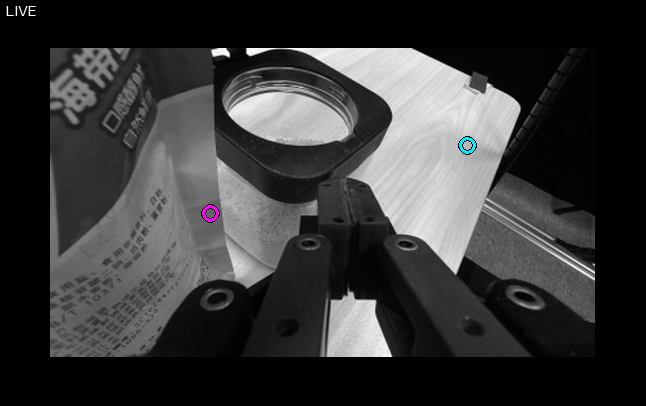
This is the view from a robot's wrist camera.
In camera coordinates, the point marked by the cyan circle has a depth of 26.9 cm.
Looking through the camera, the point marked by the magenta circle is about 9.0 cm away.
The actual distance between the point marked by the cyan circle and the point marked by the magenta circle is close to 25.9 cm.
